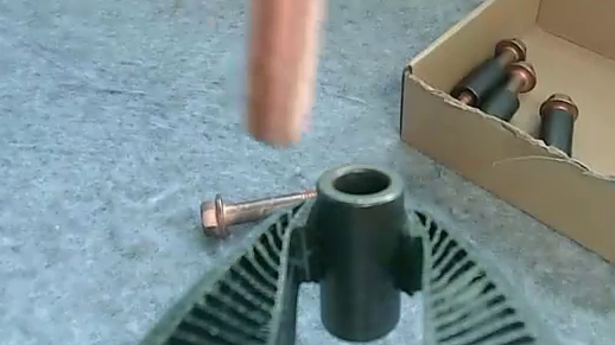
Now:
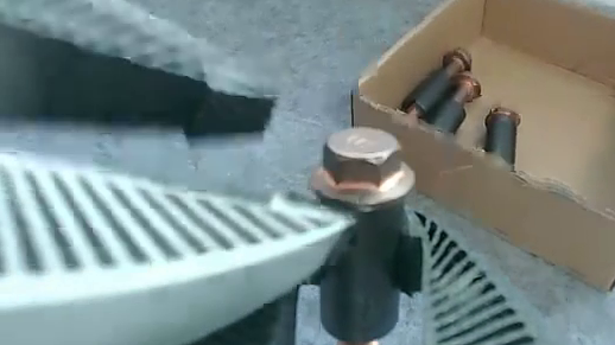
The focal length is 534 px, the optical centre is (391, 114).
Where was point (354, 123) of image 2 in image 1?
[403, 111]
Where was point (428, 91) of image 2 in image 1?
[479, 80]
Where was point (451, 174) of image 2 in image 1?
[506, 164]
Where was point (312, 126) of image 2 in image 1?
[361, 111]
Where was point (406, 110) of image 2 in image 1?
[457, 98]
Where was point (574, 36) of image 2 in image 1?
out of view
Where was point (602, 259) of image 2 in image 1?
out of view
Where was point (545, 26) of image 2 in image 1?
[607, 17]
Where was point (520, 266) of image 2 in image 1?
[576, 263]
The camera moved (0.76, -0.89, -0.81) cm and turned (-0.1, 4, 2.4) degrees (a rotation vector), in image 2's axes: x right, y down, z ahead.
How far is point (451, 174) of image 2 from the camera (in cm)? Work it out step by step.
Match in image 1: (506, 164)
Lens distortion: small
Without the rotation = (506, 164) rotated by (0.1, -4, -2.4) degrees = (469, 158)
Parallax in x = 469 − 451 = 18 px
Pixels from centre = 469 − 391 = 78 px
Depth = (focal length × move right − pixels from centre × move ahead) ÷ parallax = (534 × 0.76 − 78 × (-0.81)) ÷ 18 = (405.84 − (-63.18)) ÷ 18 = 469.02 ÷ 18 = 26.1 cm
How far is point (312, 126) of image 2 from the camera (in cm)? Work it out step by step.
Match in image 1: (361, 111)
Lens distortion: small
Without the rotation = (361, 111) rotated by (0.1, -4, -2.4) degrees = (323, 112)
Parallax in y = 112 − 126 = -14 px
Pixels from centre = 112 − 114 = -2 px
Depth = (focal length × move down − pixels from centre × move ahead) ÷ parallax = (534 × (-0.89) − (-2) × (-0.81)) ÷ (-14) = (-475.26 − 1.62) ÷ (-14) = -476.88 ÷ (-14) = 34.1 cm
